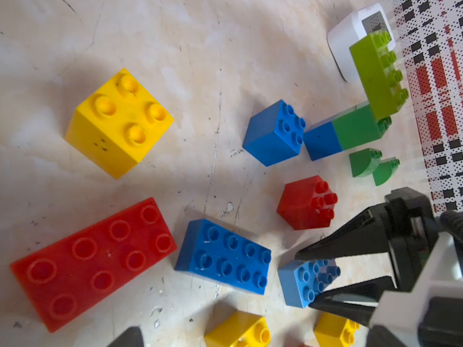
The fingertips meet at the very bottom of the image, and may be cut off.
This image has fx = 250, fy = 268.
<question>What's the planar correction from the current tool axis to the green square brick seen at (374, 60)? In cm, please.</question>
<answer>right 9.9, then up 8.8</answer>
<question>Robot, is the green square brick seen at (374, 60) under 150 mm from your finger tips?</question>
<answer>no</answer>
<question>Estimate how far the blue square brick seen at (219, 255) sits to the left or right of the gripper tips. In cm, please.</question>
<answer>left 2.2</answer>
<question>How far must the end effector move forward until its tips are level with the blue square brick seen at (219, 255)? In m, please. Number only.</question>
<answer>0.068</answer>
